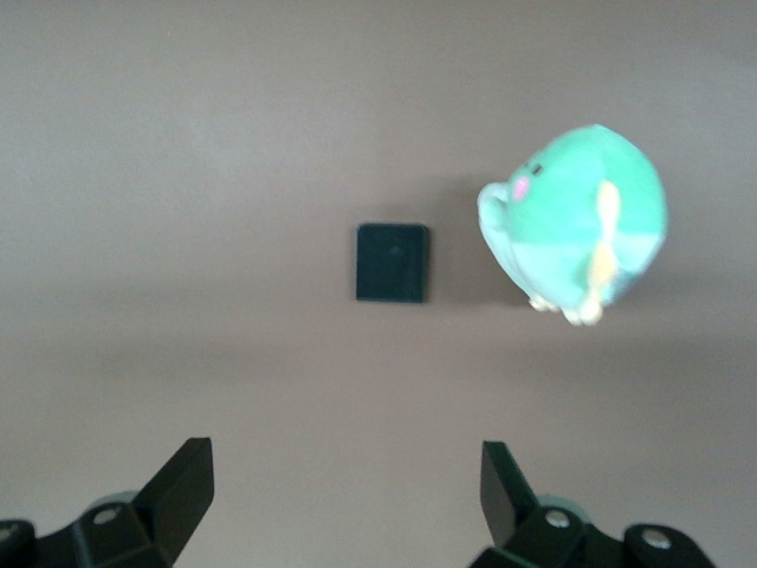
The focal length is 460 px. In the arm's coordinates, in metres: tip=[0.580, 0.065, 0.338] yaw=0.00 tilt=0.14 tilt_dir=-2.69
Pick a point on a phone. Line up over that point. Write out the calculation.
Phone: pixel (392, 262)
Going straight down, the gripper lands at: (406, 288)
Gap right in the image: about -0.014 m
Gap up in the image: about 0.028 m
Image right, in the arm's axes = (cos(yaw), sin(yaw)) = (cos(0.00), sin(0.00)) = (1.000, 0.000)
Image up, in the arm's axes = (-sin(yaw), cos(yaw)) = (0.000, 1.000)
Move = gap right * image right + gap up * image up = -0.014 * (1.000, 0.000) + 0.028 * (0.000, 1.000) = (-0.014, 0.028) m
Target = tip + move = (0.580, 0.065) + (-0.014, 0.028) = (0.566, 0.093) m
Distance to move = sqrt((-0.014)^2 + 0.028^2) = 0.031 m
Lined up before the move (within 0.02 m)? 0.031 >= 0.02, so no
